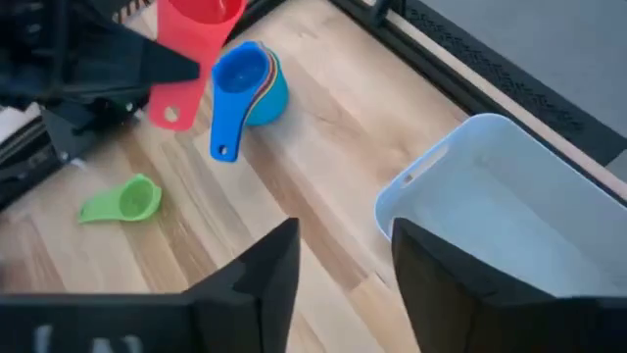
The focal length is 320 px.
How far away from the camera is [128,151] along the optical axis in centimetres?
42.6

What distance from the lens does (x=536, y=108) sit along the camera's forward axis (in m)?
0.611

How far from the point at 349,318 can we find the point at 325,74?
28.7cm

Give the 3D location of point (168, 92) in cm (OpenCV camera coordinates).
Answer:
(-10.0, -5.8, 21.4)

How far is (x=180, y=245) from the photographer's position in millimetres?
363

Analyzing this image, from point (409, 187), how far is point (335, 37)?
0.230 metres

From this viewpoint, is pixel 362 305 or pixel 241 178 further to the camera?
pixel 241 178

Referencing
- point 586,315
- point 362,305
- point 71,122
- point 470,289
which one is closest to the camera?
point 586,315

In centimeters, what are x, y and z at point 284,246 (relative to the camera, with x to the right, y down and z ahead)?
(-0.8, 1.8, 8.2)

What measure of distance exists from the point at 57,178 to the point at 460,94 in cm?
53.2

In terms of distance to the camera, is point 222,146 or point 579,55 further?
point 579,55

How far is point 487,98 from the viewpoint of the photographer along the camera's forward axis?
1.105 feet

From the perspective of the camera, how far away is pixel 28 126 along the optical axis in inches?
18.17

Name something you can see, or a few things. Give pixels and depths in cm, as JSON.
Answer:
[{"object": "translucent basket", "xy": [530, 216], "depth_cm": 29.7}]

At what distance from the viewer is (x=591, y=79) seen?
115.4cm

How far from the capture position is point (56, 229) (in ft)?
1.329

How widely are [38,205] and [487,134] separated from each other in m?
0.551

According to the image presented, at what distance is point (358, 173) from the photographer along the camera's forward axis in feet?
1.153
